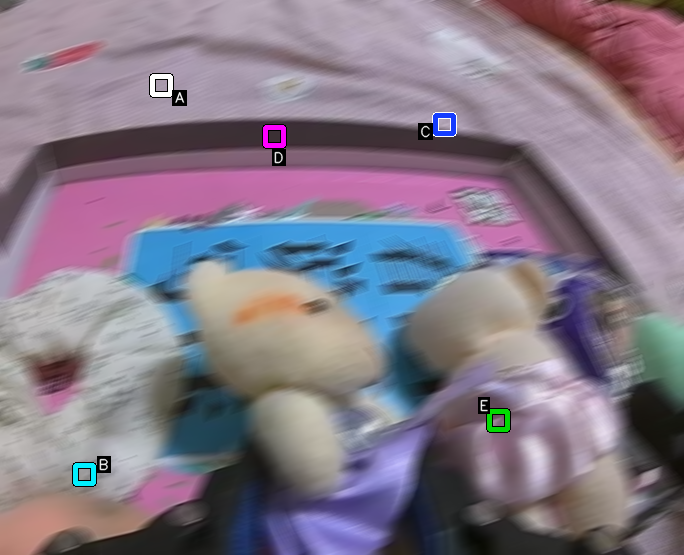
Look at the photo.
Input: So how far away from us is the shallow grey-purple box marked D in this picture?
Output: 0.222 m
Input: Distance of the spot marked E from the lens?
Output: 0.102 m
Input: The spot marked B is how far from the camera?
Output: 0.091 m
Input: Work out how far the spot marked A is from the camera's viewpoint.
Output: 0.274 m
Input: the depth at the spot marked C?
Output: 0.295 m
